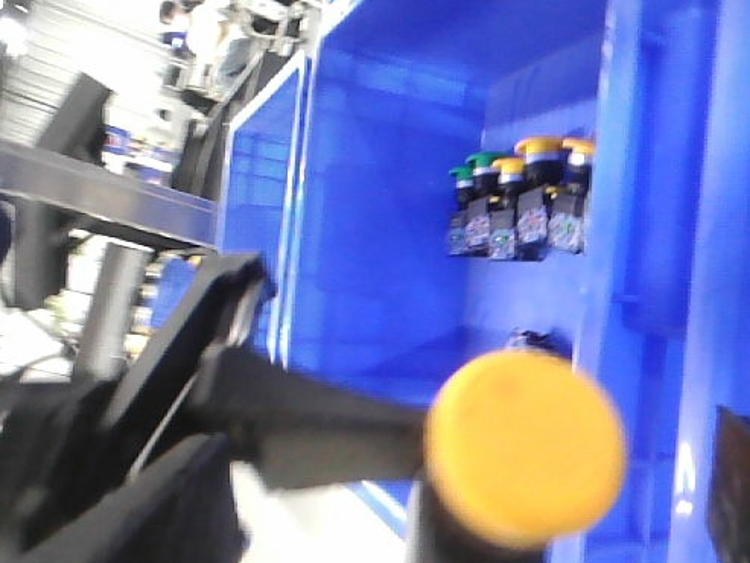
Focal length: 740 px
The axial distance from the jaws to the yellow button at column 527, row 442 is 2.1cm.
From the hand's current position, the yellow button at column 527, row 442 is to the right.
